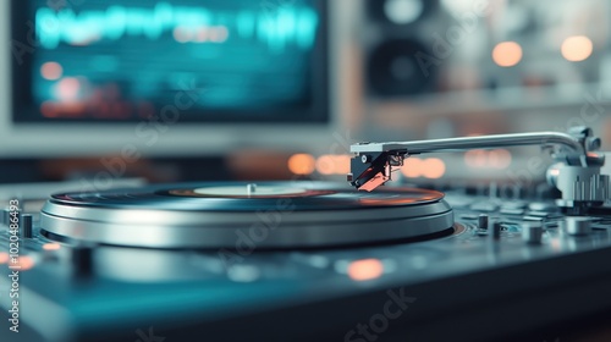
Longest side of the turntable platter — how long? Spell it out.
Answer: twenty-nine centimetres
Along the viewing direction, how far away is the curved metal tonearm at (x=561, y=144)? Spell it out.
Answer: seventy-eight centimetres
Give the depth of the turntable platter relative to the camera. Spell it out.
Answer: sixty-two centimetres
